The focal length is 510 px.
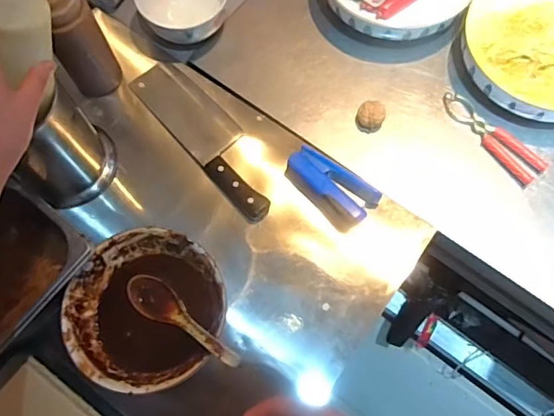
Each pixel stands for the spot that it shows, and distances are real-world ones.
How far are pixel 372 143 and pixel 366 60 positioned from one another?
13.1 centimetres

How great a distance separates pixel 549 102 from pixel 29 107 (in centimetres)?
62.5

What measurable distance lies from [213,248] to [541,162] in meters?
0.438

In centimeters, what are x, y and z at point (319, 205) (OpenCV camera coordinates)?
(5.2, -0.3, 62.8)

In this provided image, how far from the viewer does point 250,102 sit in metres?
0.709

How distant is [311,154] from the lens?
0.645 m

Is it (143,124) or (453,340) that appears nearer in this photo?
(143,124)

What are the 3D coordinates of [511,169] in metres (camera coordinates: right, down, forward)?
(0.308, -0.051, 0.666)

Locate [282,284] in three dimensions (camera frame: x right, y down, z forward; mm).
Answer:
(7, 93, 621)

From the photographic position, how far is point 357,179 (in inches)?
25.06

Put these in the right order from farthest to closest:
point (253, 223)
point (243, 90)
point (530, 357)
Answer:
1. point (530, 357)
2. point (243, 90)
3. point (253, 223)

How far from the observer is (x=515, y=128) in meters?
0.697

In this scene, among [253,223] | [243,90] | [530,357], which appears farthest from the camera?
[530,357]

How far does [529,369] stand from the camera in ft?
3.706

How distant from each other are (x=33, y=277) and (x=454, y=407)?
3.588 feet

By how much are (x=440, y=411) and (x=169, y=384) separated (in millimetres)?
996

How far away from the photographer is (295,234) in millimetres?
641

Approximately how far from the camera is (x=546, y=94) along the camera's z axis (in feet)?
2.226

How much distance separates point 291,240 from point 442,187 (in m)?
0.227

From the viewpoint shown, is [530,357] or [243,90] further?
[530,357]

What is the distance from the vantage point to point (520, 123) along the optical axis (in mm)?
670

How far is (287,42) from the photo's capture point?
0.754 metres
